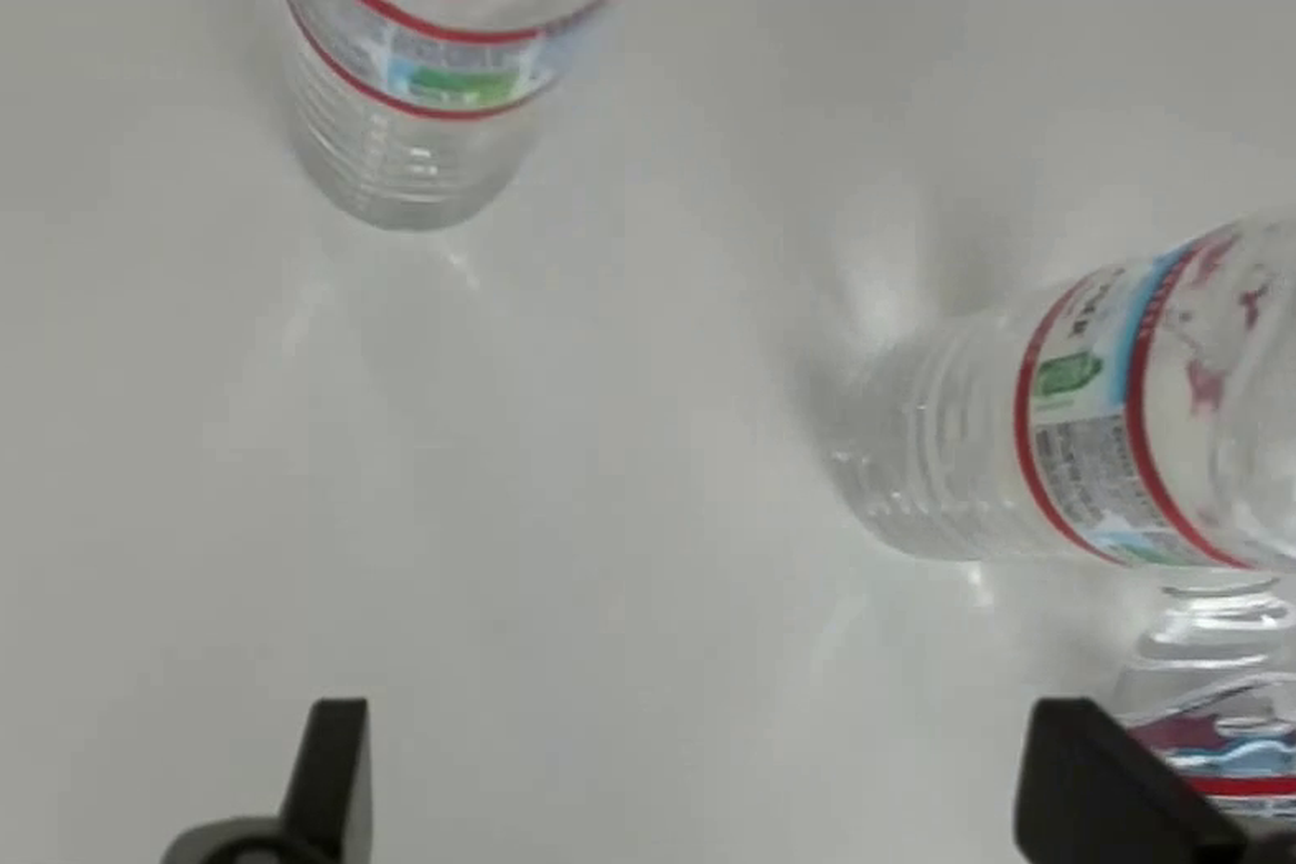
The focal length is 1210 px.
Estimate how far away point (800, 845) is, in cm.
35.2
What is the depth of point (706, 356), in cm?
33.7
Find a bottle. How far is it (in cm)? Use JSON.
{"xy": [1232, 406], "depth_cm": 19.6}
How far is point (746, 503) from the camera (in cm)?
34.2
